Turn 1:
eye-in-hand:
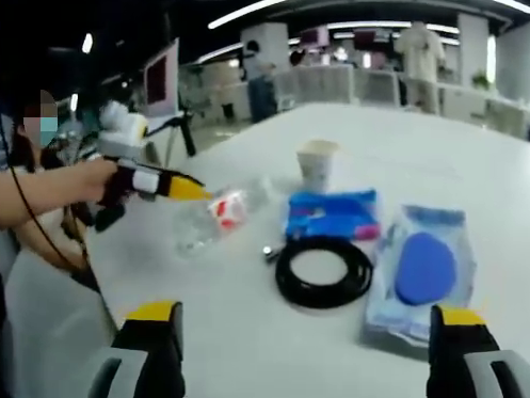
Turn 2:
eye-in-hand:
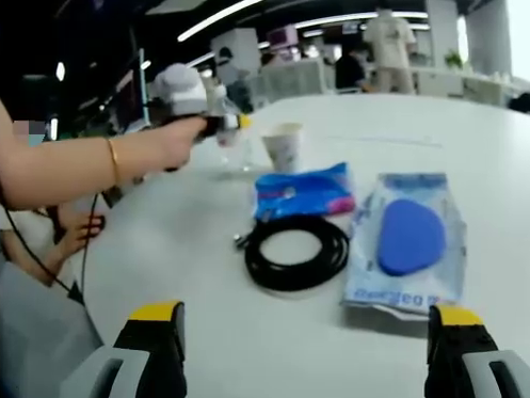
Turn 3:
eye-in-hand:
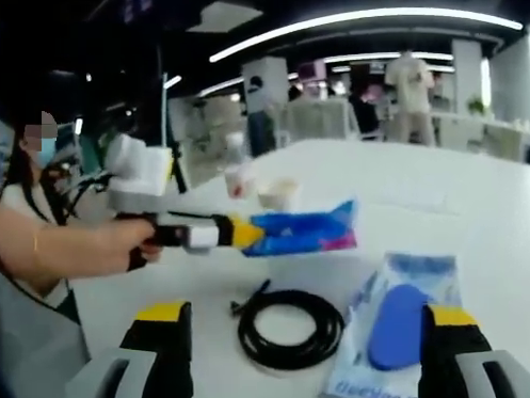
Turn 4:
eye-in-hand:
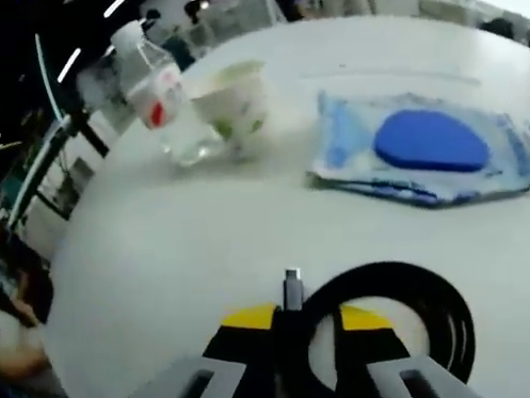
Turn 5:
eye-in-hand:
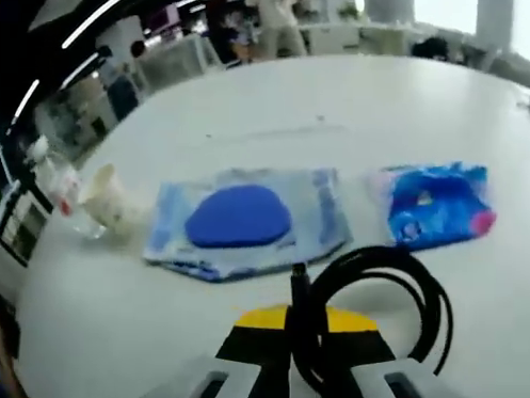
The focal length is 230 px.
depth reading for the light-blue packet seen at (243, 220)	9 in
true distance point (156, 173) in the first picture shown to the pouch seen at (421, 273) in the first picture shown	13 in
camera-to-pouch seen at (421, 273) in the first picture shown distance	8 in
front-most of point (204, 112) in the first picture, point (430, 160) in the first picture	point (430, 160) in the first picture
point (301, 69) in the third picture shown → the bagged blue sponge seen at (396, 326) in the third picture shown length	147 in
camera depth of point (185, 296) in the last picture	7 in
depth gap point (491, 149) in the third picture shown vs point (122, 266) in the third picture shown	88 in
